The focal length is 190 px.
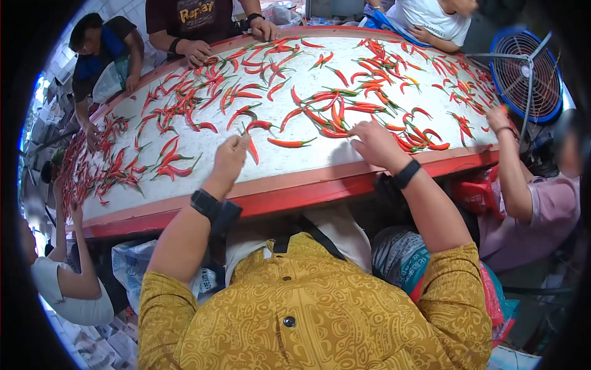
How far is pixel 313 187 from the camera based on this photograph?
0.394 metres

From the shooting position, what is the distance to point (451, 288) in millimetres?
172

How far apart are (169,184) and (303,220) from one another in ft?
1.195

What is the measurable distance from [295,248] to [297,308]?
7.95 inches

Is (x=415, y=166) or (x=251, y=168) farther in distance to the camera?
(x=251, y=168)

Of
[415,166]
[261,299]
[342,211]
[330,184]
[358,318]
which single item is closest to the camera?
[358,318]

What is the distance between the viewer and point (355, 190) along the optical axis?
391 millimetres

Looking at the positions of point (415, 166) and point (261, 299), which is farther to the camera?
point (415, 166)

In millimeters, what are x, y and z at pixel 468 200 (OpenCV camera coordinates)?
(566, 44, 488)

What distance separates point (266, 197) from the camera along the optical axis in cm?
38.0

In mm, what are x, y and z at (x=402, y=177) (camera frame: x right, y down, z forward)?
(163, -18, 298)

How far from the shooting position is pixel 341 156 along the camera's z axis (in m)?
0.426

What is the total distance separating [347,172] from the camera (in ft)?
1.348

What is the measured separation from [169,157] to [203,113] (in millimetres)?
153

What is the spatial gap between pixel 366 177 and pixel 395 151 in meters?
0.105

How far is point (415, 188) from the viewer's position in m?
0.280

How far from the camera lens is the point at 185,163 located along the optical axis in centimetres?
41.0

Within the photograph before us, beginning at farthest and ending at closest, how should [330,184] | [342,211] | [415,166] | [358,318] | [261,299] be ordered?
[342,211], [330,184], [415,166], [261,299], [358,318]

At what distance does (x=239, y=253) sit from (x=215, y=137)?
0.304 m

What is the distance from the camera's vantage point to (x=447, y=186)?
56.1 cm

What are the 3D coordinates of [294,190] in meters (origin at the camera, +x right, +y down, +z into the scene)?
(-0.026, 0.006, 0.389)

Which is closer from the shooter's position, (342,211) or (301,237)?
(301,237)

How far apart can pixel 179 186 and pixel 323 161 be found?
35.8 cm
